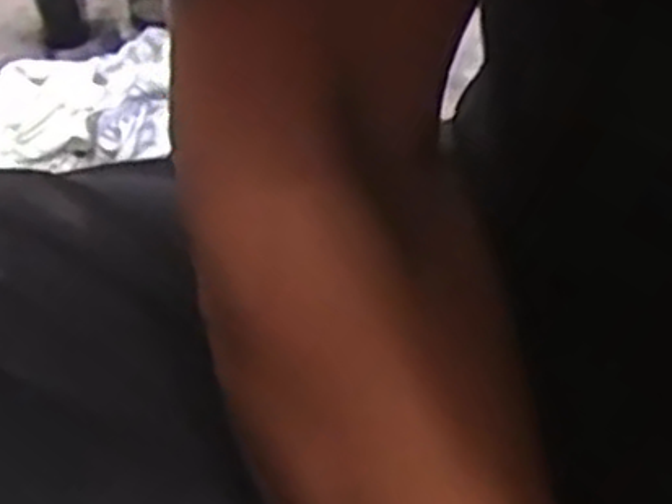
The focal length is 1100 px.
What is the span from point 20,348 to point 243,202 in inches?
2.79

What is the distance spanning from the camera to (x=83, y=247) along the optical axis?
0.991 ft

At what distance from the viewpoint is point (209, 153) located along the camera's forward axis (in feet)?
0.874

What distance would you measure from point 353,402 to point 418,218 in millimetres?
50

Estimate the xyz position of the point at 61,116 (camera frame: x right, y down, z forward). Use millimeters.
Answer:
(-254, -125, 994)

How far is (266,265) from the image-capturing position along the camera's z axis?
0.910ft

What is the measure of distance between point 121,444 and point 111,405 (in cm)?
1.1

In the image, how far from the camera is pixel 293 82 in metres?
0.259

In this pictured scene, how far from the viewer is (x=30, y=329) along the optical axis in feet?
0.929

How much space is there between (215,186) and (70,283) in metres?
0.054

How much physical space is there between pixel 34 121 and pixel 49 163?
0.042 metres

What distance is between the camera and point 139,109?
3.183ft

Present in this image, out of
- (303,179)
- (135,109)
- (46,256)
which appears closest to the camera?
(303,179)

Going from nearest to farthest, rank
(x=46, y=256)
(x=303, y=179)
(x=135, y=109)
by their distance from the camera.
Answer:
1. (x=303, y=179)
2. (x=46, y=256)
3. (x=135, y=109)

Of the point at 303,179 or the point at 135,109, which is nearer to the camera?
the point at 303,179

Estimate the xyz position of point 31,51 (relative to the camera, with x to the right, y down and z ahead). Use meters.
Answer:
(-0.327, -0.216, 1.150)

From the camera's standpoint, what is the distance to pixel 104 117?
3.185 feet

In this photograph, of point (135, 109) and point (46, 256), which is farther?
point (135, 109)

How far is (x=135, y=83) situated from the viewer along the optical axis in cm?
97.5

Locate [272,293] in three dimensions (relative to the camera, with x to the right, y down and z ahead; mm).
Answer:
(-16, 11, 280)

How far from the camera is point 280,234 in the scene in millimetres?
273
